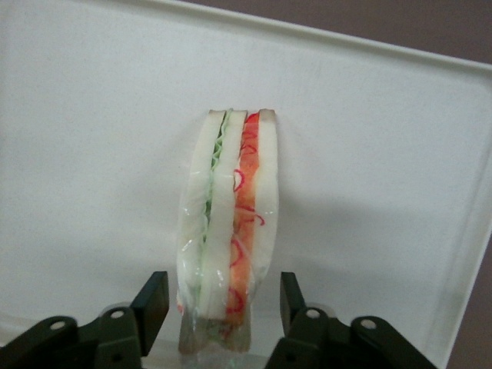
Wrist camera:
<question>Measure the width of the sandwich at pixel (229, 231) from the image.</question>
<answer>0.050 m.</answer>
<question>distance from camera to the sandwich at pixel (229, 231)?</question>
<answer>0.147 m.</answer>
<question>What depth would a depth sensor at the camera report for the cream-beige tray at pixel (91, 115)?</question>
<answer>0.205 m.</answer>
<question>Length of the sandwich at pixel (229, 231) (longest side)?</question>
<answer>0.136 m.</answer>
